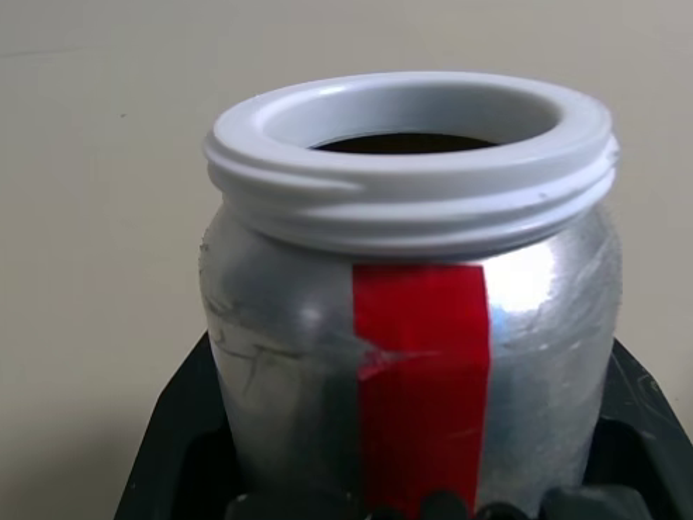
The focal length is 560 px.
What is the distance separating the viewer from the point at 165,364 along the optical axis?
0.607 ft

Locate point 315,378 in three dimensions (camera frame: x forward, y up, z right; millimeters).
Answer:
(66, -14, -4)

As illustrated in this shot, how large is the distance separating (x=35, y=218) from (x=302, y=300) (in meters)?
0.207

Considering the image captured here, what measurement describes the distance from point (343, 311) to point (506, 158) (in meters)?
0.025

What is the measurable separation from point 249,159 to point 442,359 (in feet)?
0.107

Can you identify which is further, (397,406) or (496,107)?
(496,107)

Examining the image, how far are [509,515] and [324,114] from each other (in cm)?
6.8

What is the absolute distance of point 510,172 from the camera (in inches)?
2.44

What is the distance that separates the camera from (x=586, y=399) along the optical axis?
7.3cm

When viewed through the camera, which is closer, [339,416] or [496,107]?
[339,416]

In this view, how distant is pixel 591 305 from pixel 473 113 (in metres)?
0.041

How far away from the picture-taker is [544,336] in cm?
6.5

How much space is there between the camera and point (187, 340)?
192 mm

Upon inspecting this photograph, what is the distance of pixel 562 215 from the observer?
2.60 inches

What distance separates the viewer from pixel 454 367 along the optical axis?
63 mm

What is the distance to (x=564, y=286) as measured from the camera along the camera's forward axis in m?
0.067

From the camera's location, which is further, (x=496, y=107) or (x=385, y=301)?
(x=496, y=107)

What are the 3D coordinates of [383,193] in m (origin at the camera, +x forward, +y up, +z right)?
(0.061, 0.007, 0.004)

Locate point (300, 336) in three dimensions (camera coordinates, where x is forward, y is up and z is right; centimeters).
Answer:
(6.5, -0.9, -0.5)

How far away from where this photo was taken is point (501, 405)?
0.214 ft
